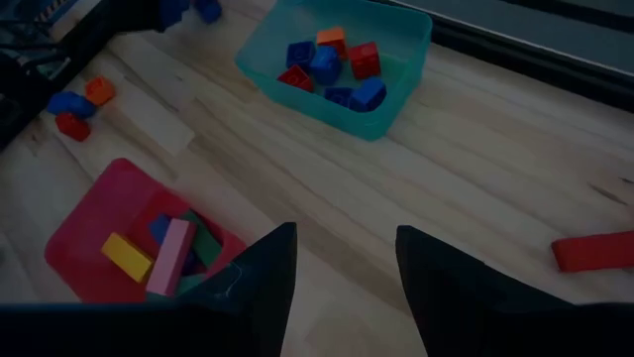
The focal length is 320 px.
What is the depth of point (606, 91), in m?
0.291
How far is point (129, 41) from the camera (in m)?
0.544
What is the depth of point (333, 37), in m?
0.372
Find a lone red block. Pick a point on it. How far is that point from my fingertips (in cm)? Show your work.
Where the fingertips would meet: pixel (351, 235), depth ≈ 10.9 cm
Lone red block: pixel (594, 250), depth ≈ 24.6 cm
Forward = object depth - fingertip depth = 24.6 - 10.9 = 13.7 cm
Right of the fingertips ≈ 20.2 cm
Down from the fingertips ≈ 3.6 cm
Distance = sqrt(forward^2 + right^2 + down^2) = sqrt(13.7^2 + 20.2^2 + 3.6^2) = 24.7 cm
